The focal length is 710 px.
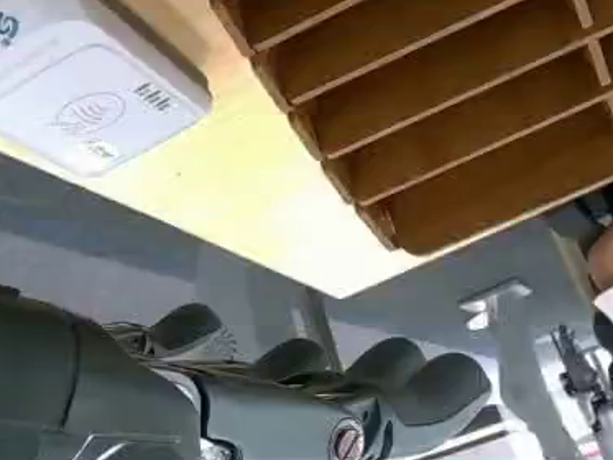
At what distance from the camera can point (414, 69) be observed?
0.815ft

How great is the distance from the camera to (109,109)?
323 millimetres

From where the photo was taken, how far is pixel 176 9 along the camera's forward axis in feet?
1.05

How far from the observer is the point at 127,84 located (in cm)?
31.2

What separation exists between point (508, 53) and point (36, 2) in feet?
0.57

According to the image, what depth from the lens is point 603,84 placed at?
24.1cm

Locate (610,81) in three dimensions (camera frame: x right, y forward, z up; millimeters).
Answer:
(104, 240, 51)

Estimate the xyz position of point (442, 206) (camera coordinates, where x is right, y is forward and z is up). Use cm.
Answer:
(5.5, 28.8, 1.0)

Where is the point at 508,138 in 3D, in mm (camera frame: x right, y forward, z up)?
(72, 254, 33)

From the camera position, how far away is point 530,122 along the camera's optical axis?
0.823ft

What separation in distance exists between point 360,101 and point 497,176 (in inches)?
2.61

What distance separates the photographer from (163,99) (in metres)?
0.33

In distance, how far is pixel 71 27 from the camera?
0.896ft

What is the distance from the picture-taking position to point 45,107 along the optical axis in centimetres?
30.8

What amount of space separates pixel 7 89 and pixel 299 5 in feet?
0.47

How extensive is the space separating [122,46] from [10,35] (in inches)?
1.75
